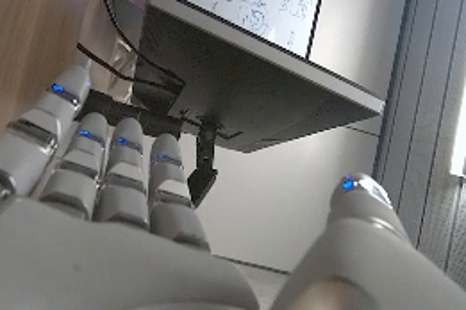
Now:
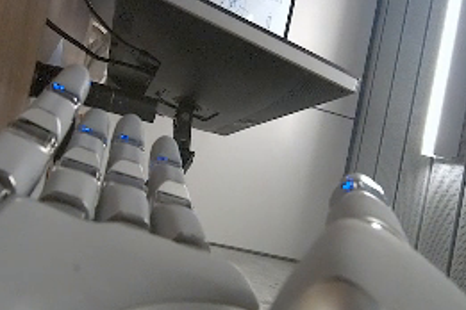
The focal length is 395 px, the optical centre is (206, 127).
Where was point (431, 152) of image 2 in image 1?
[460, 171]
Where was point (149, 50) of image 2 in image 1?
[172, 70]
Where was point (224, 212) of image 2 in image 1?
[248, 231]
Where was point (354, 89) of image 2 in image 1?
[378, 108]
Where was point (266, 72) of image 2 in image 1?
[287, 91]
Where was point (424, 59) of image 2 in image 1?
[451, 76]
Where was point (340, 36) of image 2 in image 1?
[363, 53]
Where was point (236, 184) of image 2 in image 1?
[258, 200]
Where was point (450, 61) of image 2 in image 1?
out of view
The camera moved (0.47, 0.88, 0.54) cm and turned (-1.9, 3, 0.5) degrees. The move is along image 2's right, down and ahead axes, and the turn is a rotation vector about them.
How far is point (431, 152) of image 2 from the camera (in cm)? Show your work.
Match in image 1: (460, 171)
Lens distortion: small
Corrected for the turn = (460, 171) rotated by (1.9, -3, -0.5) degrees = (431, 155)
Shift in y = 155 - 152 = 3 px, too small to triangulate
Depth by eye ≈ 170.8 cm
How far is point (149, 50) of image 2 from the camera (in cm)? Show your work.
Match in image 1: (172, 70)
Lens distortion: small, but non-square pixels can throw off triangulation
Depth by eye ≈ 63.9 cm
